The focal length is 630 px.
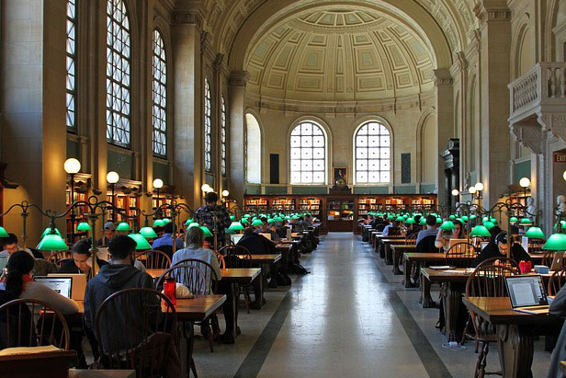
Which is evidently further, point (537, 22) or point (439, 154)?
point (439, 154)

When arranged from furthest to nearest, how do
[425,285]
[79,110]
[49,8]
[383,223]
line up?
[383,223] > [79,110] > [49,8] > [425,285]

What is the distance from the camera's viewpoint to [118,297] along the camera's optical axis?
169 inches

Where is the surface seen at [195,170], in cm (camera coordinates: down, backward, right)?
(-64, -2258, -308)

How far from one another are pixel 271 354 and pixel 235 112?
26.8 meters

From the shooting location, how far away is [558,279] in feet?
20.9

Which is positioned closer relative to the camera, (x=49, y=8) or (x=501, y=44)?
(x=49, y=8)

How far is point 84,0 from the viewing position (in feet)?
47.9

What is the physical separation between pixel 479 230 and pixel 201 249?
3614 mm

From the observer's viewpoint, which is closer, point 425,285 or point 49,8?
point 425,285

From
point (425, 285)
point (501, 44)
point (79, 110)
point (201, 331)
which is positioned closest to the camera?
point (201, 331)

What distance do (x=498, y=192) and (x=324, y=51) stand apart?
767 inches

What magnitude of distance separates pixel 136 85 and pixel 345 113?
22231mm

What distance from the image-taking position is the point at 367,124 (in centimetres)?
3919

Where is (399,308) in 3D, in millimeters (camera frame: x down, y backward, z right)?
(1854, -9566, 1805)

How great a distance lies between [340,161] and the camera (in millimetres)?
39211

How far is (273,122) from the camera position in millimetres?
38723

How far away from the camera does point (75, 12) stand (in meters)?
14.4

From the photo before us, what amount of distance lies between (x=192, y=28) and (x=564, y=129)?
13.5 m

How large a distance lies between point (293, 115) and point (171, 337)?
115ft

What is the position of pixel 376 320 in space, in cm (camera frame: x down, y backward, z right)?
(183, -861, 130)

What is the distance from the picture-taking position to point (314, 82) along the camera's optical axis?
128ft

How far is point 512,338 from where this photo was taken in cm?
465
